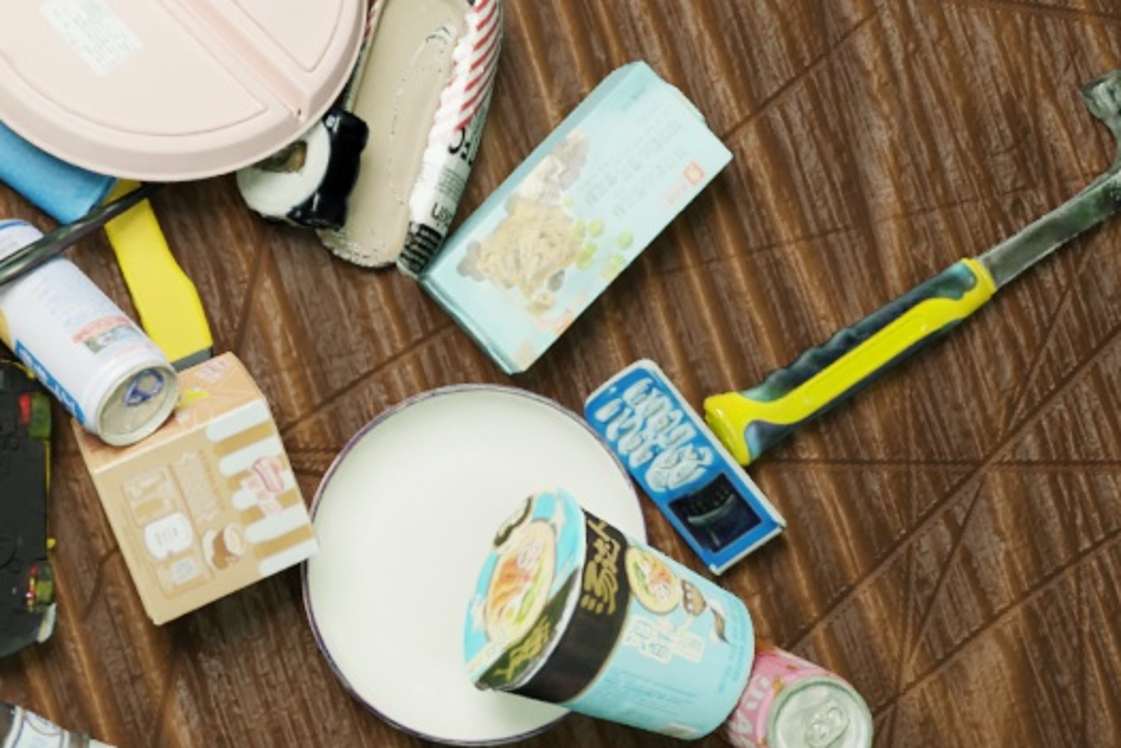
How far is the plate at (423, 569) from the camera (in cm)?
106.1
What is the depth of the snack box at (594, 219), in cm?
107.4
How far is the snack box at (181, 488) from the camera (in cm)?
101.1
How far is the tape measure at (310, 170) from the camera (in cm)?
104.4
